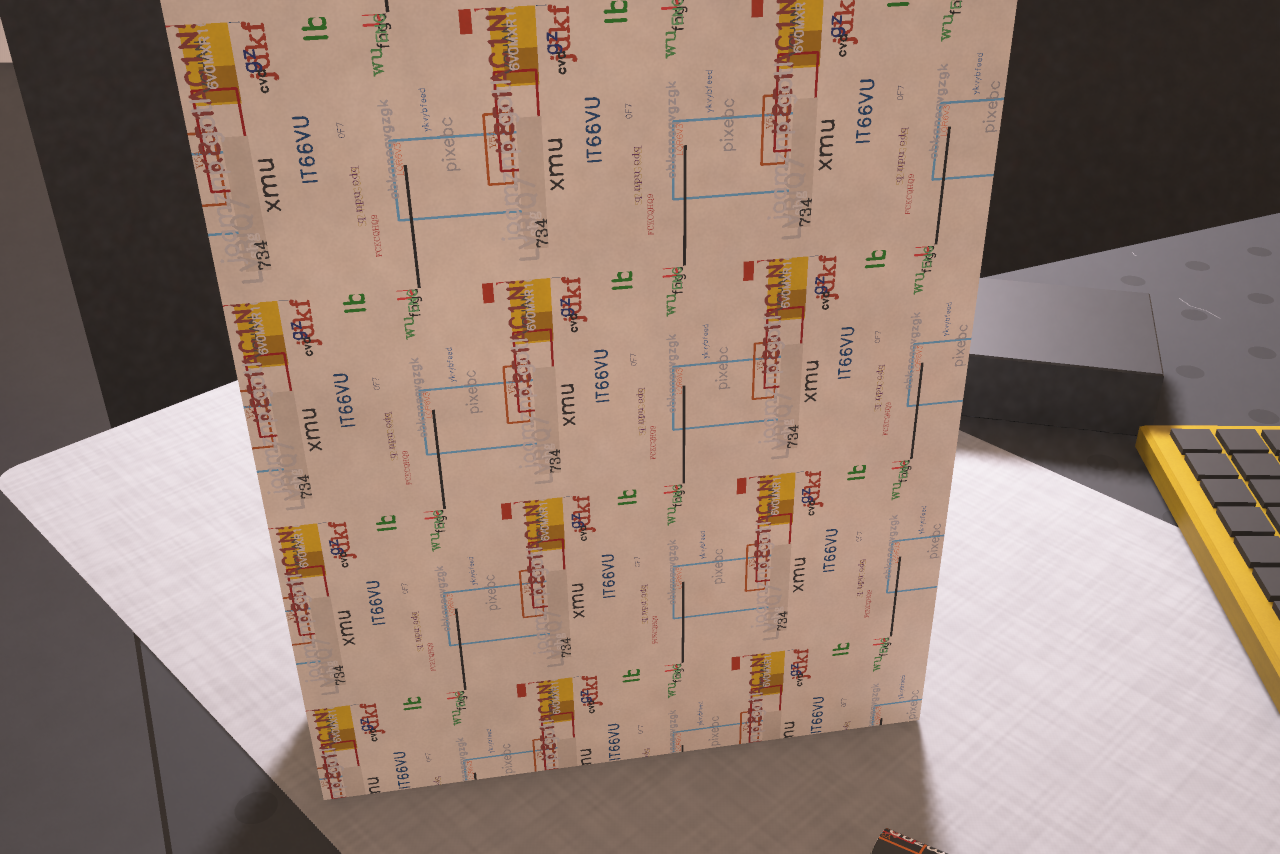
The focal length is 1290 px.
**Question:** How distant is the spot at pixel (550, 575) from the spot at pixel (1037, 272) (cm)?
**Answer:** 45

**Question:** what's the real distance the spot at pixel (52, 706) to the spot at pixel (705, 174)
(Unit: cm)
**Answer:** 124

**Question:** what depth is the spot at pixel (1037, 272) at
(Unit: cm)
**Answer:** 72

**Question:** Checking: how far is the spot at pixel (395, 616) from the spot at pixel (60, 781) (cm)?
**Answer:** 104

**Question:** How far does the camera sit from the spot at pixel (705, 174) (cm)?
**Answer:** 31

